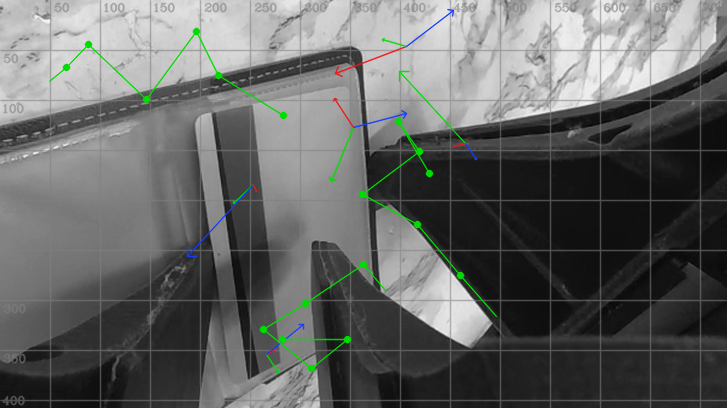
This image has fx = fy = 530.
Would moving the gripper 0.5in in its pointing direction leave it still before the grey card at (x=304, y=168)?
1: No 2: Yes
2
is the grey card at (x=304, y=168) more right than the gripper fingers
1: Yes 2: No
1
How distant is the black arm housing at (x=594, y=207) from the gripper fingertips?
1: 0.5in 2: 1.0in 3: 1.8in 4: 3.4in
4
